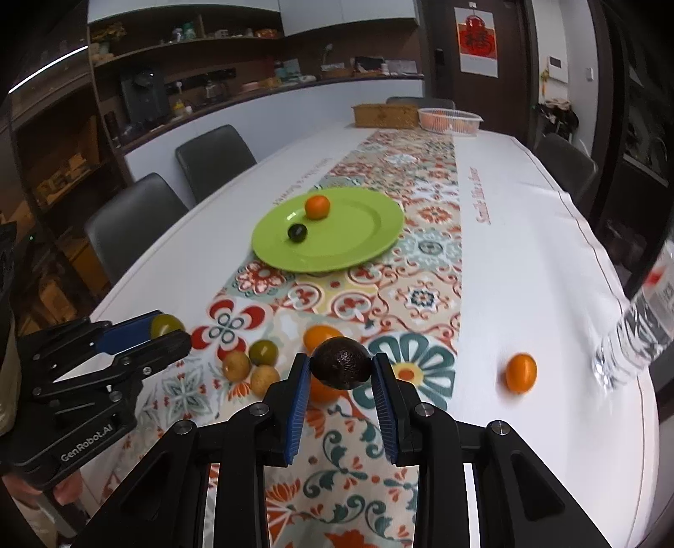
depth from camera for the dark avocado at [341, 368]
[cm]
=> 11.0 centimeters
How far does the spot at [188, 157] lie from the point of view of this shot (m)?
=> 0.854 meters
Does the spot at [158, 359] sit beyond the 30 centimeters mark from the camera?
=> no
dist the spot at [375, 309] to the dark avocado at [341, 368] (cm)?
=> 15.6 centimeters
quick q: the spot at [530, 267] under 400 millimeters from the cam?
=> yes
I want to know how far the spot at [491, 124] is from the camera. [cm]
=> 163.9 centimeters
